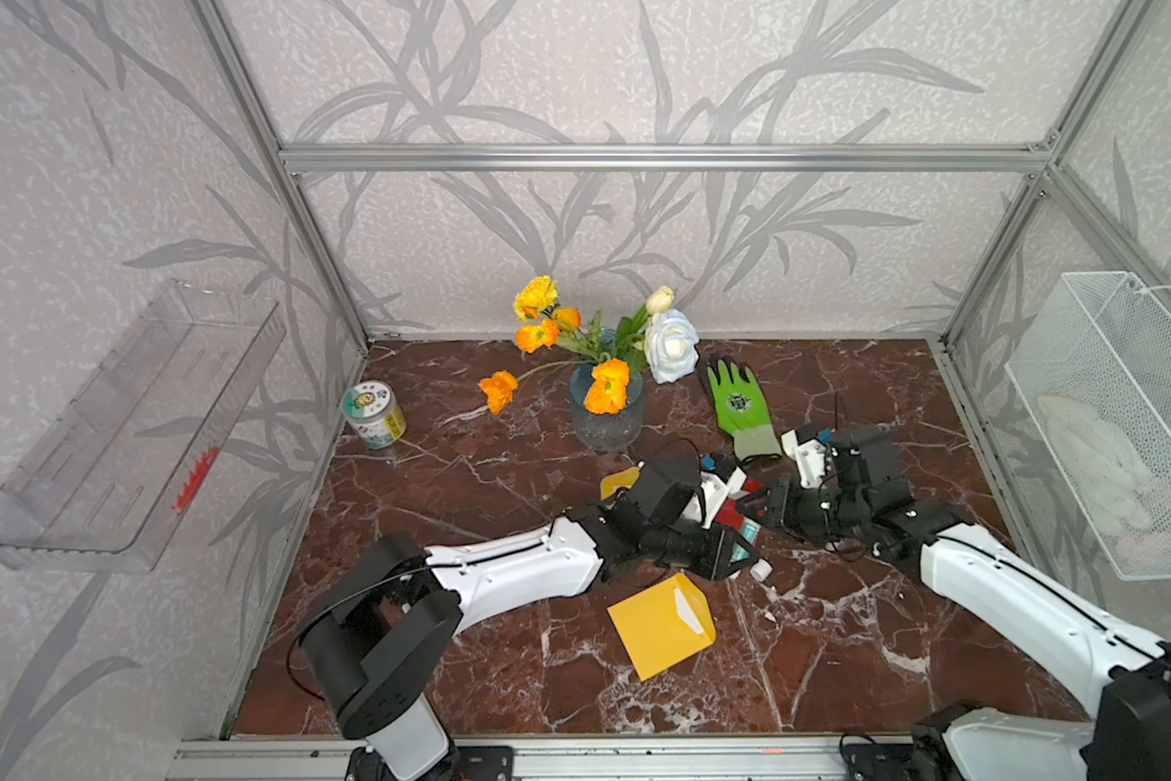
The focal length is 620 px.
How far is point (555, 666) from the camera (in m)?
0.839
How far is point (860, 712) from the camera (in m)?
0.806
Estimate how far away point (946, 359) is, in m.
1.233
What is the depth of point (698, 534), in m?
0.734
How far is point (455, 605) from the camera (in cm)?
46.0
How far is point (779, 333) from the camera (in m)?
1.281
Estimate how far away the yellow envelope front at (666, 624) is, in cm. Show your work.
True size ~ 13.2 cm
Edges: (623, 645), (709, 603)
Size in pixels = sqrt((709 - 623)**2 + (645 - 603)**2) = 96 px
Depth = focal length * true size / size in pixels = 620 * 13.2 / 96 = 85.2 cm
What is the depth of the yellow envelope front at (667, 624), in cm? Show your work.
True size ~ 11.0 cm
Edges: (649, 588), (685, 661)
Size in pixels = sqrt((685 - 649)**2 + (661 - 588)**2) = 81 px
Depth = focal length * true size / size in pixels = 620 * 11.0 / 81 = 84.2 cm
